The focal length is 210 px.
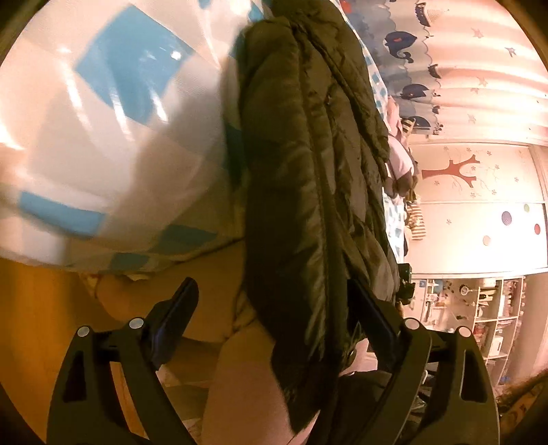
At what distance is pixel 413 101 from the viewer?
3.966ft

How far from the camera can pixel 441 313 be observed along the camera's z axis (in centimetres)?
167.8

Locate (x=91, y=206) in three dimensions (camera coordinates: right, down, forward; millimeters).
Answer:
(-93, -9, 78)

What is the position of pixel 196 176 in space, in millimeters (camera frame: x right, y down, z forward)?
(-49, -31, 129)

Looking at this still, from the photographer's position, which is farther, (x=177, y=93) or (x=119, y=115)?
(x=177, y=93)

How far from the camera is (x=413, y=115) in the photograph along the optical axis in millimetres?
1366

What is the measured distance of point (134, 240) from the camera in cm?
12.5

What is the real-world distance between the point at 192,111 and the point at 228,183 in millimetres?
61

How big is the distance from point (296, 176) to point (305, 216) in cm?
1.9

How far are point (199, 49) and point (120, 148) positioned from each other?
82 millimetres

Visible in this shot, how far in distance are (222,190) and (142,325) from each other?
0.109 meters

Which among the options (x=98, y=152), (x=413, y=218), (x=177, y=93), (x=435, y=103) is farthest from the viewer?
(x=413, y=218)

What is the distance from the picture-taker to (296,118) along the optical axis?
0.099 m

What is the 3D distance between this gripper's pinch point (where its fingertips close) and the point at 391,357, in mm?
85

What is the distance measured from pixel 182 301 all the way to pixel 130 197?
0.064 meters

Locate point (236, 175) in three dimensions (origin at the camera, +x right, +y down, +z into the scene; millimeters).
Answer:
(-27, -37, 155)

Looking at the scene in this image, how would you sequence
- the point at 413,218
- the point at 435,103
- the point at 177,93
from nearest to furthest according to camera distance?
the point at 177,93 → the point at 435,103 → the point at 413,218

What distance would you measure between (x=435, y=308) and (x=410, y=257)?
905 mm

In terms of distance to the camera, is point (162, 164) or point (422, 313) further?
point (422, 313)

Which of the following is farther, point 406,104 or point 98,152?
point 406,104

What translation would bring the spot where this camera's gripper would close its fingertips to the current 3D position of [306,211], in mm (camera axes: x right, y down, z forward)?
(15, -40, -37)

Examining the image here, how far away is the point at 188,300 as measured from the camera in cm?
9.7

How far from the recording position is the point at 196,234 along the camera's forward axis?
168 mm

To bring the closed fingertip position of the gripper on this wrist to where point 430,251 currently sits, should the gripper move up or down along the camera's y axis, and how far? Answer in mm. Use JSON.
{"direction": "down", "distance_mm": 211}

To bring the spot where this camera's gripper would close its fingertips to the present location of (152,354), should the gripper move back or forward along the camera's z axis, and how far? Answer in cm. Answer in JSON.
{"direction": "back", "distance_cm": 7.2}

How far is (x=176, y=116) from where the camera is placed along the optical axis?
0.103 metres

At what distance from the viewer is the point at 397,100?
4.181ft
